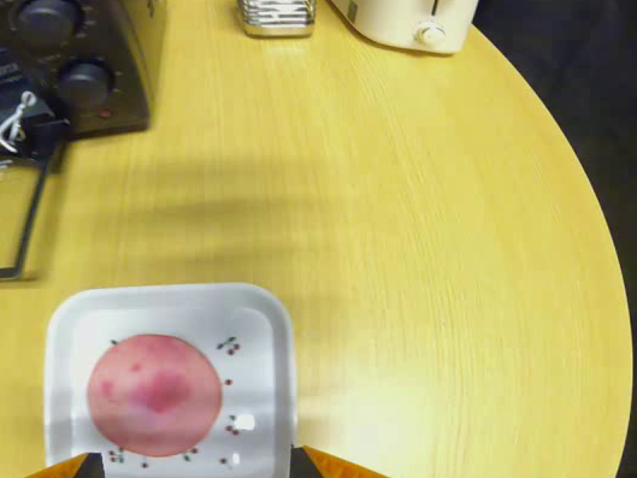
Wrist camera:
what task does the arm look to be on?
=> Possibly handling the round pink item or its tray
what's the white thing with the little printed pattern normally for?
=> Holding or serving food
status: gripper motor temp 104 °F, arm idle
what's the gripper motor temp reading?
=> 104 °F
am i right that pixel (106,65) is further from camera than pixel (192,68)
Answer yes or no.
=> no
How far is pixel (52,82) from where the picture was taken?
=> 18.6 cm
How far does the camera sit from the plate @ (72,329)?
=> 19.0 cm
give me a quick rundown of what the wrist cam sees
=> A light wood table with a rounded edge has a white tray with a small cherry-like print at the lower left, holding a round pinkish-red item. A black appliance with knobs sits at the upper left, and a metal grater-like object and part of a cream appliance are at the top. Orange gripper tips show at the bottom edge.
how far away is pixel (49,347) from the camera in this shot
=> 17.5 cm
